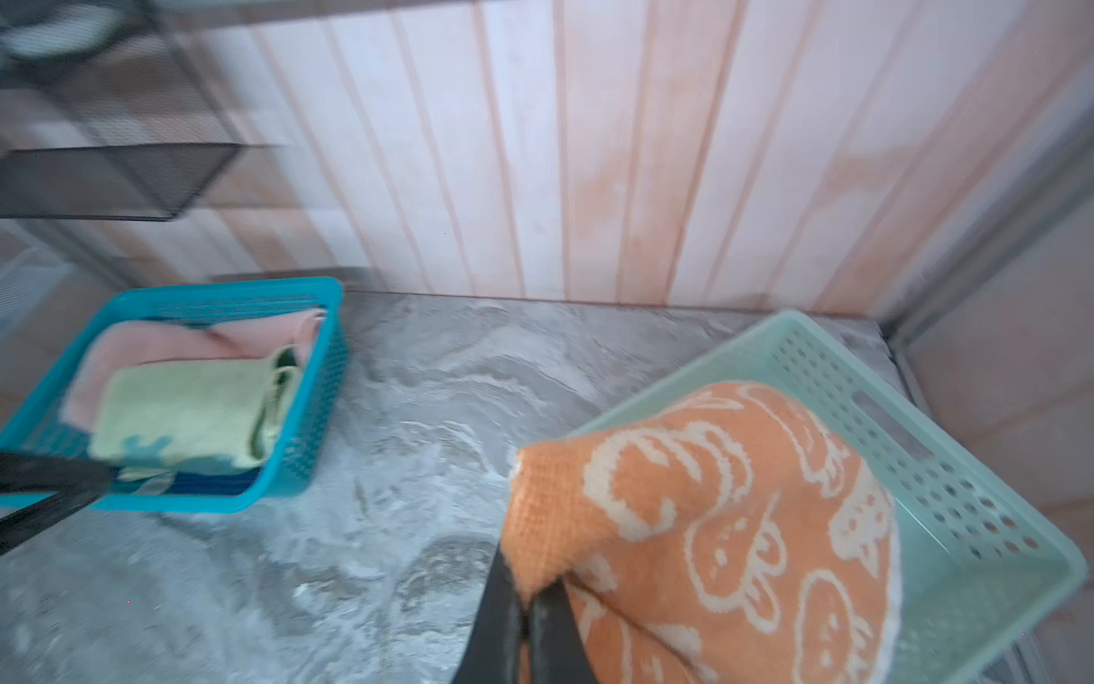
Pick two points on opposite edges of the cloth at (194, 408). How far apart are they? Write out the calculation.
Actual size ≈ 14.6 cm
Edge pixels: (189, 360), (201, 473)
Apparent size = √((201 − 189)² + (473 − 360)²) = 114 px
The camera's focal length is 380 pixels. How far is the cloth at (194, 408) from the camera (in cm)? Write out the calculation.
Depth = focal length × actual size ÷ apparent size = 380 × 14.6 ÷ 114 = 48.7 cm
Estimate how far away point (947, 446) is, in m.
0.313
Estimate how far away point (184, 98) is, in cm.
40.4
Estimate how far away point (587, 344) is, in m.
0.505
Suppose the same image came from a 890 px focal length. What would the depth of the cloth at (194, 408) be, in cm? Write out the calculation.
Depth = focal length × actual size ÷ apparent size = 890 × 14.6 ÷ 114 = 114.0 cm
